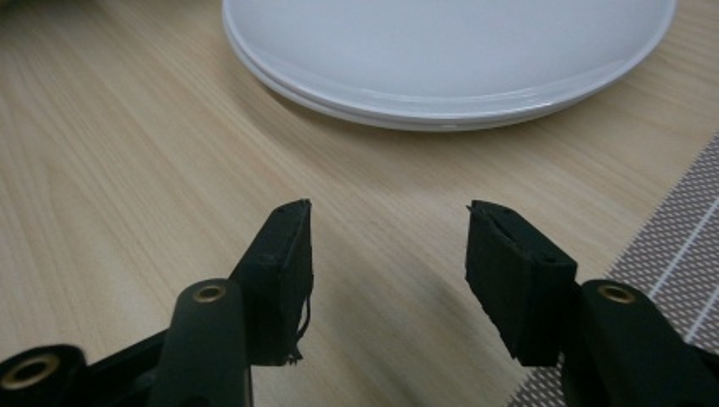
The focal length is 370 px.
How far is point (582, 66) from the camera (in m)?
0.14
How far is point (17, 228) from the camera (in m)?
0.14
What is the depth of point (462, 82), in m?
0.16
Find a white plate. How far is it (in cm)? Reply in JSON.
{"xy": [397, 63], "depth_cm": 16.8}
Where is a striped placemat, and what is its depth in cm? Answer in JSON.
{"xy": [667, 265], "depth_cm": 11.6}
